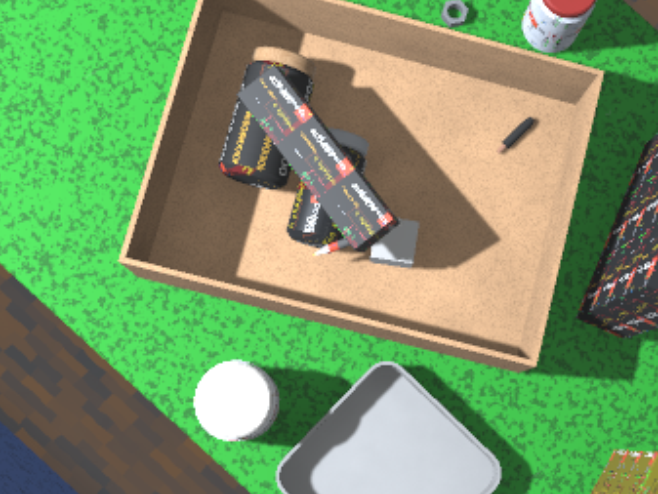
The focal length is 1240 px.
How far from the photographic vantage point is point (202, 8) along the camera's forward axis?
121.7 centimetres

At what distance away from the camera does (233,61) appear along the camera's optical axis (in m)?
1.323

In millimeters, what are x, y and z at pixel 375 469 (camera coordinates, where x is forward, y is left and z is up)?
(1260, -48, -224)

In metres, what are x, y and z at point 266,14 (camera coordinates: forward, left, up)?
(1.303, 0.065, 0.242)

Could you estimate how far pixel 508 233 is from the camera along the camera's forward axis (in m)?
1.294

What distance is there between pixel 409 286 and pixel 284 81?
0.824 ft

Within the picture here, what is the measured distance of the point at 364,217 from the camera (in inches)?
46.23

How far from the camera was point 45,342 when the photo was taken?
6.967ft

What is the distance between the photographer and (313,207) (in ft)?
4.065

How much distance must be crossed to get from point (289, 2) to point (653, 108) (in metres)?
0.407

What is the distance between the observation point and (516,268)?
1289 mm

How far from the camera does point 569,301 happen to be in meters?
1.286

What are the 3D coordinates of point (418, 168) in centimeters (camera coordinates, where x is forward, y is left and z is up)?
(130.5, -9.4, 8.2)

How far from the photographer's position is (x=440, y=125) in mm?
1311
